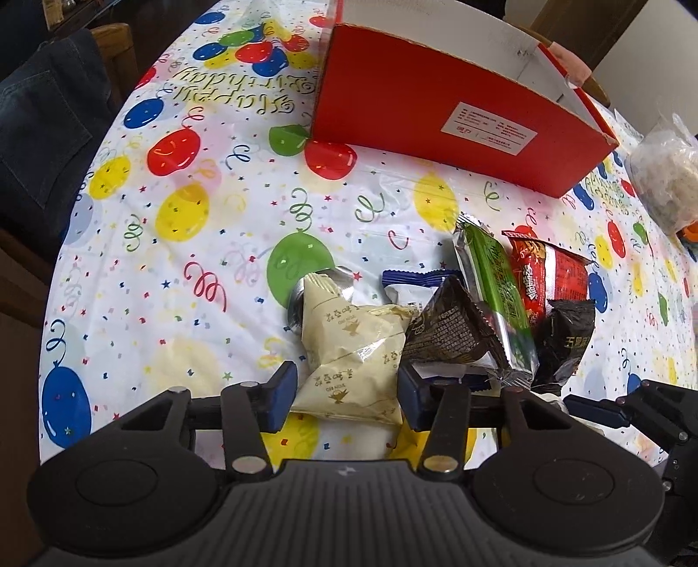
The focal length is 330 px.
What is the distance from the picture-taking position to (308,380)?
14.6cm

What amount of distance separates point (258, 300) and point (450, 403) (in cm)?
13.6

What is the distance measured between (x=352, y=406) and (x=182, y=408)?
0.082 metres

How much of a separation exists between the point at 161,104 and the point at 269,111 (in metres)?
0.110

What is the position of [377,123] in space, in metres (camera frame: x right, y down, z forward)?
(0.024, -0.130, 0.230)

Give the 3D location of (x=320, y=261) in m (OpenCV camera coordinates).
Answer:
(-0.017, -0.019, 0.212)

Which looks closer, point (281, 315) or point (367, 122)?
point (281, 315)

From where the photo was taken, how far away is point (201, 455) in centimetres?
14.9

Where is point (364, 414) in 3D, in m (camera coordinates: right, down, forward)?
(0.009, 0.058, 0.146)

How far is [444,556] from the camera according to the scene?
0.036 m

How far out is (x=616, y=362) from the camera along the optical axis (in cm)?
24.5

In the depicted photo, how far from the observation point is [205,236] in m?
0.200

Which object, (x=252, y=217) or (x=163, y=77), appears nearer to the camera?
(x=252, y=217)

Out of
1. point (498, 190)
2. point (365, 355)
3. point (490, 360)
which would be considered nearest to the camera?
point (365, 355)

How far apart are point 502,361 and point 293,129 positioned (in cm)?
23.3

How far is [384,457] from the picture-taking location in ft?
0.571

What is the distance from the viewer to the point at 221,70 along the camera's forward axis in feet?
0.864

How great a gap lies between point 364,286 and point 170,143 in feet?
0.642

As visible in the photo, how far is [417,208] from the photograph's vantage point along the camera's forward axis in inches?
9.69

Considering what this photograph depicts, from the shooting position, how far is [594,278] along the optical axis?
0.277 metres

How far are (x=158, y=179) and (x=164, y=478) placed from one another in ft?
0.737

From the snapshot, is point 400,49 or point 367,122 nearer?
point 400,49

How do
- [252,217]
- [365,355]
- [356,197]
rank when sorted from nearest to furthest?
[365,355] → [252,217] → [356,197]
